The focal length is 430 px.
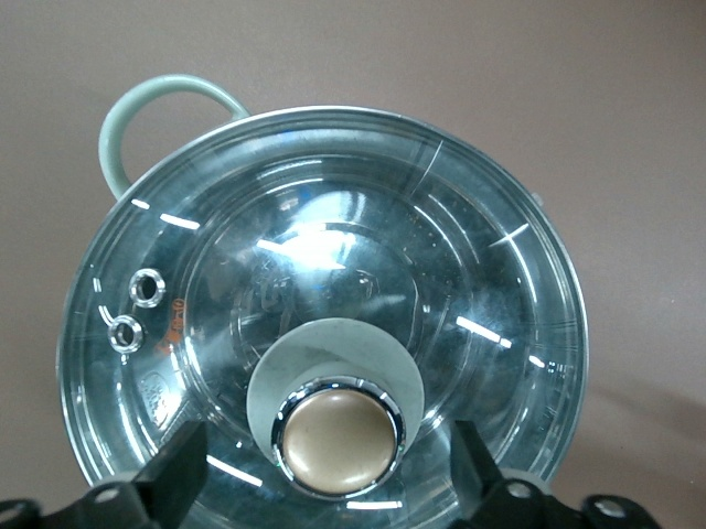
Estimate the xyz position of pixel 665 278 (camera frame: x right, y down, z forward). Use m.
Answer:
(0.263, 0.008, 0.360)

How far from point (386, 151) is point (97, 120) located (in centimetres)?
23.4

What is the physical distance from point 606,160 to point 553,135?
5.0 centimetres

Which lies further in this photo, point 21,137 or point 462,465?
point 21,137

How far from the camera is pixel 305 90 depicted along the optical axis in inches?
12.29

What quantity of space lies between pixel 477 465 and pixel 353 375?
0.160ft

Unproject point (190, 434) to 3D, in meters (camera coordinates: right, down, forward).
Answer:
(-0.054, 0.054, 0.138)

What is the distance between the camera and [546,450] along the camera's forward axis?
0.209m

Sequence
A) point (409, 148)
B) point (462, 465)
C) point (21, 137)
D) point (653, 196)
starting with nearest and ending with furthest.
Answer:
point (462, 465)
point (409, 148)
point (21, 137)
point (653, 196)

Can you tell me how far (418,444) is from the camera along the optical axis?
8.60 inches

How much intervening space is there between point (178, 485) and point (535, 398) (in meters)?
0.166

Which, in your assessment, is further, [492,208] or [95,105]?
[95,105]

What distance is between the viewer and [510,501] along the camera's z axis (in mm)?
100

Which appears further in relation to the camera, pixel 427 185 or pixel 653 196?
pixel 653 196

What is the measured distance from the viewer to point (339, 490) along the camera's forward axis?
14.2cm

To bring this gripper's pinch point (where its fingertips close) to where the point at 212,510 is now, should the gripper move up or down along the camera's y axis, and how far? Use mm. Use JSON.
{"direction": "down", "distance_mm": 60}

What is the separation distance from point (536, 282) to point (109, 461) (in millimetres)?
215

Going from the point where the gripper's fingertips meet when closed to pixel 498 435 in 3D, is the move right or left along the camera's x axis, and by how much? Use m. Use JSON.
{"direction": "right", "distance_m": 0.082}

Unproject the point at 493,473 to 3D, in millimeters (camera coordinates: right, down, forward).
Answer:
(37, 55, 115)

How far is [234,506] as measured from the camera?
21.7cm

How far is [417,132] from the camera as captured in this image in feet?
0.600

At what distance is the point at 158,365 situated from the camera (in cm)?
20.3

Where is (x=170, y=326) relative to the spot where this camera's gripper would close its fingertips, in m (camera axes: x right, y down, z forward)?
(-0.078, -0.035, 0.038)

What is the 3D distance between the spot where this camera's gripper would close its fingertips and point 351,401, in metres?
0.032

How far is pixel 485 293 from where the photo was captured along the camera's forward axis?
8.34 inches

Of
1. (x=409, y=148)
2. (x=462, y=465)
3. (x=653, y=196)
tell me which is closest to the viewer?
(x=462, y=465)

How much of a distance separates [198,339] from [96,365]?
0.044 meters
